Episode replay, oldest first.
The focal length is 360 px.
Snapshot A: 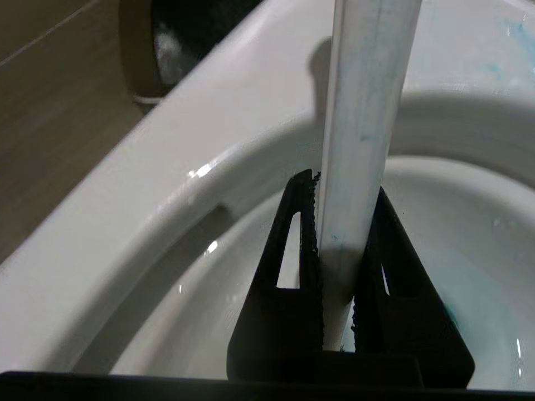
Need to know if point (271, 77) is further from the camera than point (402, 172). No.
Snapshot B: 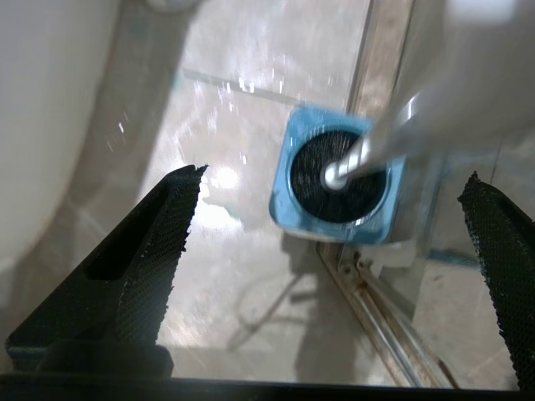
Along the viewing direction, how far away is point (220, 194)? Roughly 46 cm.
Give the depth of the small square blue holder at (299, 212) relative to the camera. About 29 cm from the camera.
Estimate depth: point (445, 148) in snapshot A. I'd say 21 cm.
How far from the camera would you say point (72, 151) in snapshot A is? It's 57 cm away.
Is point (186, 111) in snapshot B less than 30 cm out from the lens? No.
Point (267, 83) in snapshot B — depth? It's about 45 cm away.
